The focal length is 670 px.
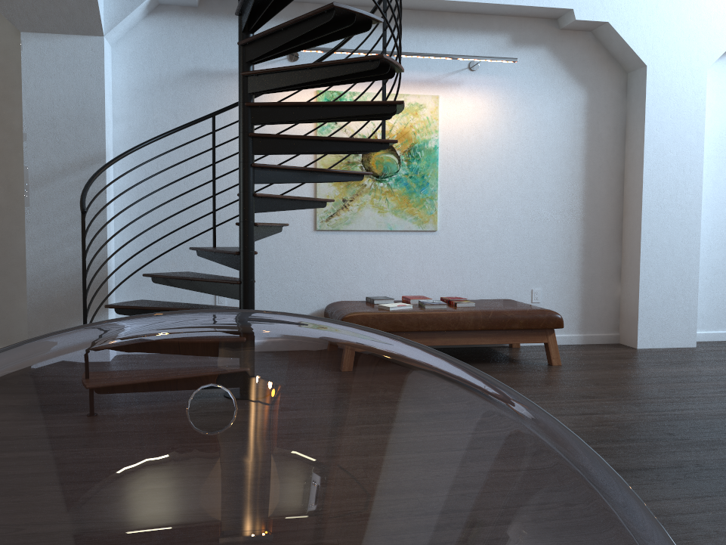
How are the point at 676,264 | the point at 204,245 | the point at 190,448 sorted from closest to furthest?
the point at 190,448
the point at 204,245
the point at 676,264

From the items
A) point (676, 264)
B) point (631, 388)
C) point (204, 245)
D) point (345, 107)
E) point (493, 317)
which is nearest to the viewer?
point (345, 107)

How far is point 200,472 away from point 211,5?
567 centimetres

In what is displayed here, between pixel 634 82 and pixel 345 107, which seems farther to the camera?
pixel 634 82

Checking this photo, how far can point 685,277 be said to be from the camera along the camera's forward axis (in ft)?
20.3

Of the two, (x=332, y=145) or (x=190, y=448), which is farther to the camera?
(x=332, y=145)

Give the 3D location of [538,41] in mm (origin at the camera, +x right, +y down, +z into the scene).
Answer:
(1591, -2100, 6092)

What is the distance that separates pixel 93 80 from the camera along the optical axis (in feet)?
16.9

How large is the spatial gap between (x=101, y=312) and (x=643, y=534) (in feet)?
17.6

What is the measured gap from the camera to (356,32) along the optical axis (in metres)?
3.73

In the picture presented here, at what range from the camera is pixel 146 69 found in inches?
216

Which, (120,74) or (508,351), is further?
(508,351)

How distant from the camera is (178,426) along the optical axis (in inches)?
20.9

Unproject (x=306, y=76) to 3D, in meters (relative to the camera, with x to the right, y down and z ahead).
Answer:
(-0.34, -1.16, 3.98)

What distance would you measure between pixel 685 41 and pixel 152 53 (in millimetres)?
4663

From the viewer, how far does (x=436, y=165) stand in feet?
19.6

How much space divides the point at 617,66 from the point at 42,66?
496 centimetres

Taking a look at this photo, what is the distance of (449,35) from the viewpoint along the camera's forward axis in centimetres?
594

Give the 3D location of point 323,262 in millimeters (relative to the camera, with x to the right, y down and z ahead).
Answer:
(-345, -86, 5868)

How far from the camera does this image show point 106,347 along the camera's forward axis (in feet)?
1.70

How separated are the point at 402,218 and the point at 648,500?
3.63 m

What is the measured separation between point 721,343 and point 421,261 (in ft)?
9.99

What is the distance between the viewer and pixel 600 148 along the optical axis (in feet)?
20.6
